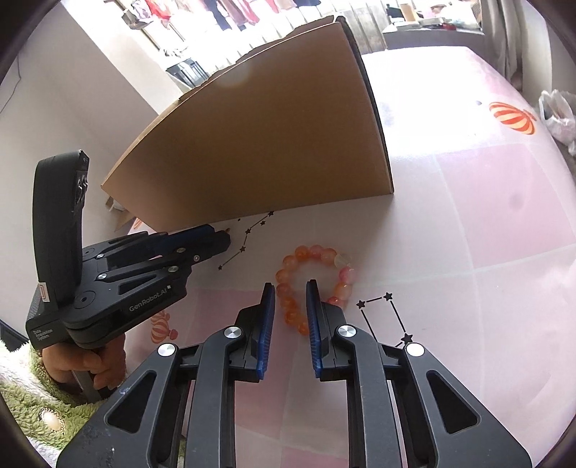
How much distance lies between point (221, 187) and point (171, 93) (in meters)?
1.252

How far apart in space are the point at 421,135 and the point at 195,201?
21.0 centimetres

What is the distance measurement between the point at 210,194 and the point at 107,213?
1.292 meters

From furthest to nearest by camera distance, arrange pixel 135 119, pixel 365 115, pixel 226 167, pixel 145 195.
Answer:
1. pixel 135 119
2. pixel 145 195
3. pixel 226 167
4. pixel 365 115

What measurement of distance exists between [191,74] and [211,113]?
164.3 cm

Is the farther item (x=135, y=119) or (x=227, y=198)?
(x=135, y=119)

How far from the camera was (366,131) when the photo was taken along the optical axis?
0.105m

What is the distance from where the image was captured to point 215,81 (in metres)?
0.087

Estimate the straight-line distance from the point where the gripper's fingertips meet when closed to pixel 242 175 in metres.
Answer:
0.095

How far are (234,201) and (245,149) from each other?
59 mm

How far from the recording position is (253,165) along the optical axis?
141 mm

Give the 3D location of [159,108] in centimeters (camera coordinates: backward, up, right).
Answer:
(-82.5, 67.3, -70.4)

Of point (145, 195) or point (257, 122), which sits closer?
point (257, 122)

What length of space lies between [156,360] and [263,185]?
13.3 cm

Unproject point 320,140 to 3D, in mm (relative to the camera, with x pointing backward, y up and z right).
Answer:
(-117, 57, 14)

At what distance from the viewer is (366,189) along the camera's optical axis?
0.459 ft

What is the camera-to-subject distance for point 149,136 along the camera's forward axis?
122 millimetres

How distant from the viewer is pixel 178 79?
93.9cm

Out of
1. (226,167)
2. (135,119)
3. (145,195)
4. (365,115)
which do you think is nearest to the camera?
(365,115)

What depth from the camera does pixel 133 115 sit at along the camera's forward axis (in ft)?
2.502

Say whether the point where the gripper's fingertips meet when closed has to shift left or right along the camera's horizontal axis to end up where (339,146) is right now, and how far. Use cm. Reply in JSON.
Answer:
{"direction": "right", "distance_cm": 2.4}

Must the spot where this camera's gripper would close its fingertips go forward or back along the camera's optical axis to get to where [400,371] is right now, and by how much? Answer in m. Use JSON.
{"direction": "back", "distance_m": 0.073}

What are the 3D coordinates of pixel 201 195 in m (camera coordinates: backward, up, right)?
(-0.181, 0.039, -0.084)

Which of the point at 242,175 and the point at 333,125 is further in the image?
the point at 242,175

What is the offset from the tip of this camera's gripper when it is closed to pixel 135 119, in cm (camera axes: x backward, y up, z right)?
(-65.8, 65.7, -83.1)

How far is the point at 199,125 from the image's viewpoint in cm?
11.4

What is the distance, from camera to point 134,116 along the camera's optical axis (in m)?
0.770
